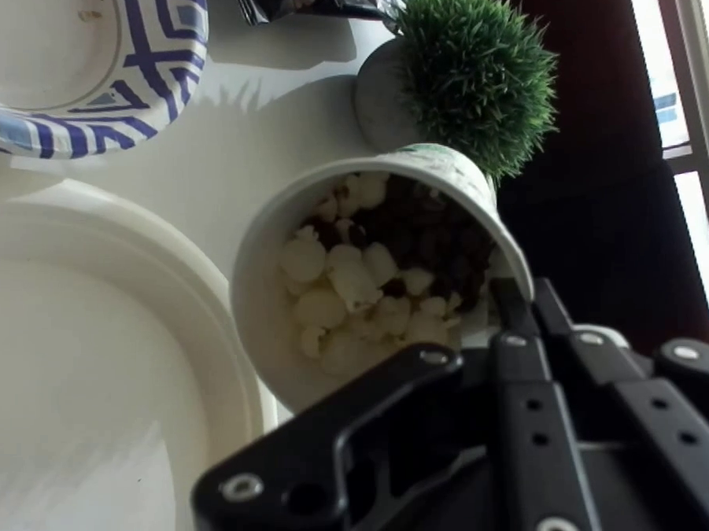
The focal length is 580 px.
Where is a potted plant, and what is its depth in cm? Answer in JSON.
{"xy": [453, 89], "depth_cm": 33.6}
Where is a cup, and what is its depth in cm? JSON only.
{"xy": [306, 384], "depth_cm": 18.5}
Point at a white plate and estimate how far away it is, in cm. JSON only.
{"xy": [89, 394], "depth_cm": 23.2}
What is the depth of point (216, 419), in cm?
27.9
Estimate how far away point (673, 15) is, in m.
1.099
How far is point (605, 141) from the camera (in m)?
1.079
